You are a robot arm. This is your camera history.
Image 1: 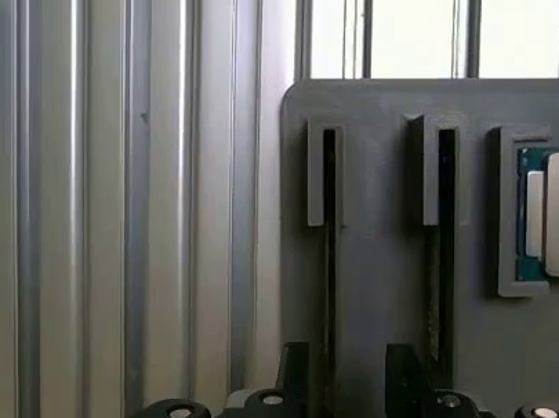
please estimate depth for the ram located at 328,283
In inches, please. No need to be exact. 7 inches, roughly.
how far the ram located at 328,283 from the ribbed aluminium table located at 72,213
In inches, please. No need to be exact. I'd say 4 inches.
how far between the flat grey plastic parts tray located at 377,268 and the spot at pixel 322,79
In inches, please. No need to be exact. Looks like 3 inches.
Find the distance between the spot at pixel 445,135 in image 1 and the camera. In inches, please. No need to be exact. Close to 7 inches.
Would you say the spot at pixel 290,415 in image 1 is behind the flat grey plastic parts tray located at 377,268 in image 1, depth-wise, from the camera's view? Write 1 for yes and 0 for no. 0
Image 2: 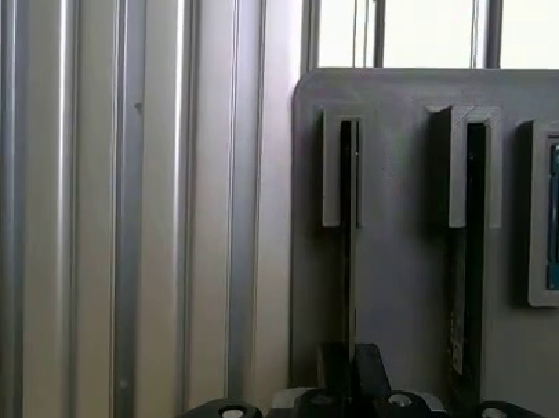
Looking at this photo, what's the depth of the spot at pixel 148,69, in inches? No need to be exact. It's roughly 7 inches from the lens.
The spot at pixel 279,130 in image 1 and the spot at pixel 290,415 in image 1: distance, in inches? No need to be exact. Looks like 5 inches.
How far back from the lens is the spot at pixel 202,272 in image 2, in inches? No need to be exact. About 7 inches.
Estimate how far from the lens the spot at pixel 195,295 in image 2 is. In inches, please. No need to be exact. 7 inches or so.
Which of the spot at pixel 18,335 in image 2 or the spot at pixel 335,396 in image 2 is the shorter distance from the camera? The spot at pixel 335,396 in image 2 is closer to the camera.
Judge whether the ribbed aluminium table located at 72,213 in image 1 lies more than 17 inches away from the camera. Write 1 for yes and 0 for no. 0
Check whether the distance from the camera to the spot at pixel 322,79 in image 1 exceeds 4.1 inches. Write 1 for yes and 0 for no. 1
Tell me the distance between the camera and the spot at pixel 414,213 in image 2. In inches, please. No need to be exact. 7 inches from the camera.
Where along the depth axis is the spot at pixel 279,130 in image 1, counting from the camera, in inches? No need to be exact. Somewhere near 8 inches.
